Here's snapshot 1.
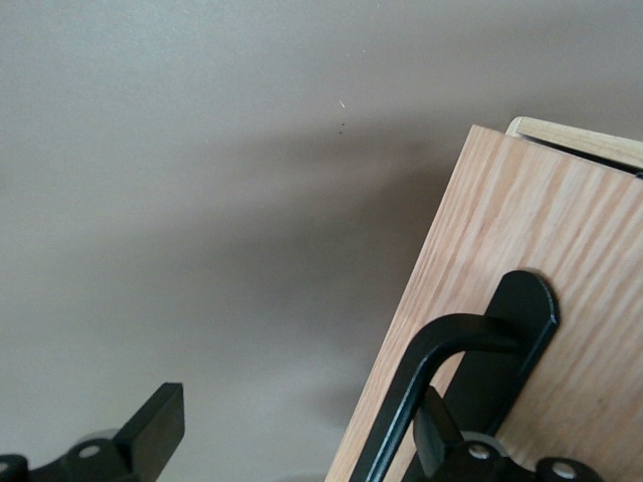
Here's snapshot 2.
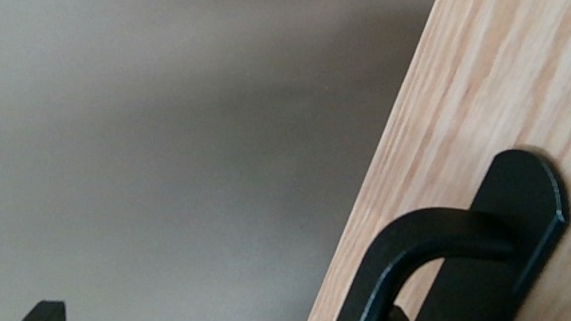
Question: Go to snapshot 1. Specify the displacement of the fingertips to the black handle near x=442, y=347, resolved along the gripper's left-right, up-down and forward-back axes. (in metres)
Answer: right: 0.052 / up: 0.024 / back: 0.029

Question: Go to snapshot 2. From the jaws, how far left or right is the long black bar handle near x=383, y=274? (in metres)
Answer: right: 0.045

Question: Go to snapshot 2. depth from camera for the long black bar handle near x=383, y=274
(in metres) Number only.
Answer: 0.132

